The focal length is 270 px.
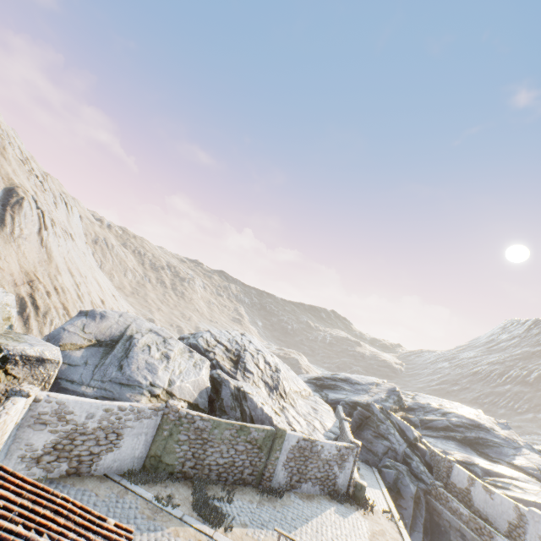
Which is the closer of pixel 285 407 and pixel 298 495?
pixel 298 495

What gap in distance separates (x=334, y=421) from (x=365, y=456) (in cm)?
406

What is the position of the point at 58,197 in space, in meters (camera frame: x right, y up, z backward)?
(-48.78, 16.84, -62.31)

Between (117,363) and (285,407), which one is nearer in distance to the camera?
(117,363)

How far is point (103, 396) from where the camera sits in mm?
12766

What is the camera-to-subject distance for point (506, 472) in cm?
2527

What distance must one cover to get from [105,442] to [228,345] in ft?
47.0

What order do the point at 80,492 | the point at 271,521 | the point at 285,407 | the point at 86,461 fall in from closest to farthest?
the point at 80,492 → the point at 86,461 → the point at 271,521 → the point at 285,407

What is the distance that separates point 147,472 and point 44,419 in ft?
17.2

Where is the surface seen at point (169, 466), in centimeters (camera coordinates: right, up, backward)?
(-490, -950, -1313)

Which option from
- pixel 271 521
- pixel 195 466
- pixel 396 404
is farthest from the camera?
pixel 396 404

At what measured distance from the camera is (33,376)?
11.3 m

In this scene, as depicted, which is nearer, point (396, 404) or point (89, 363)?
point (89, 363)

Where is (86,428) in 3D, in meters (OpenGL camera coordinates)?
(-7.72, -6.65, -11.35)

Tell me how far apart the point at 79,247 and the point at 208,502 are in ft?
159

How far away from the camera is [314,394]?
3225 centimetres

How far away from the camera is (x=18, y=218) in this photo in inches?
1192

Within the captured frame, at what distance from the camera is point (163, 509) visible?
36.3 feet

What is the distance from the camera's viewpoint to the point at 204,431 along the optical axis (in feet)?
45.6

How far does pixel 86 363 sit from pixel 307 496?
14392 millimetres

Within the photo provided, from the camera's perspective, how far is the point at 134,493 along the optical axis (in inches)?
448

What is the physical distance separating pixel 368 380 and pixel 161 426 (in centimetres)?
3032

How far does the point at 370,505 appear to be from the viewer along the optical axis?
16906 mm
